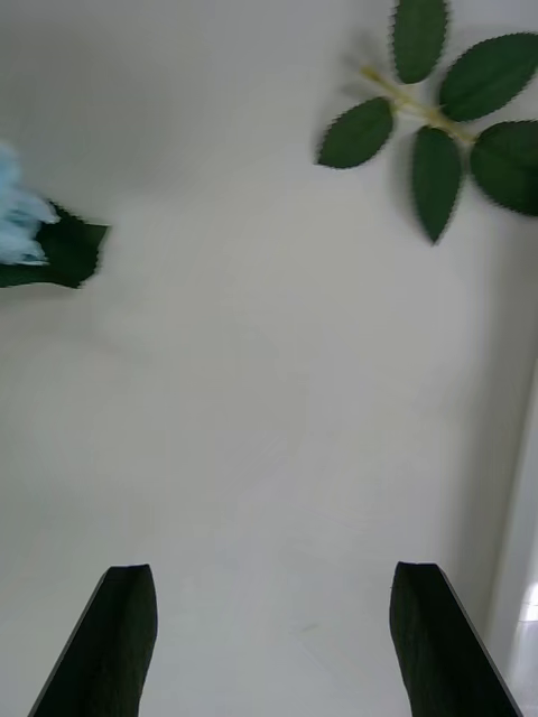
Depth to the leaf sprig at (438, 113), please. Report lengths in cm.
23.1

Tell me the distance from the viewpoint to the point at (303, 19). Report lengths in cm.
23.0

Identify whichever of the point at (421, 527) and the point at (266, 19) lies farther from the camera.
point at (421, 527)

